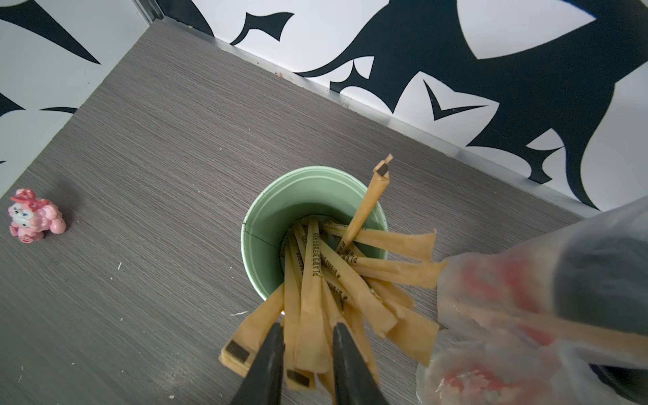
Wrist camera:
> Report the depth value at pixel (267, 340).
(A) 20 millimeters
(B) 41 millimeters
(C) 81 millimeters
(C) 81 millimeters
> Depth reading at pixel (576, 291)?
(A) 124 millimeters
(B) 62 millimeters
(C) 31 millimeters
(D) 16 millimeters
(A) 124 millimeters
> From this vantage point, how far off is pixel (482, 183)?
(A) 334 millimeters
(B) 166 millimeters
(A) 334 millimeters
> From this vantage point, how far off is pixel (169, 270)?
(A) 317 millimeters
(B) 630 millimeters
(A) 317 millimeters
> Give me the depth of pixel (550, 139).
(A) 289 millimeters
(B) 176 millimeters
(A) 289 millimeters
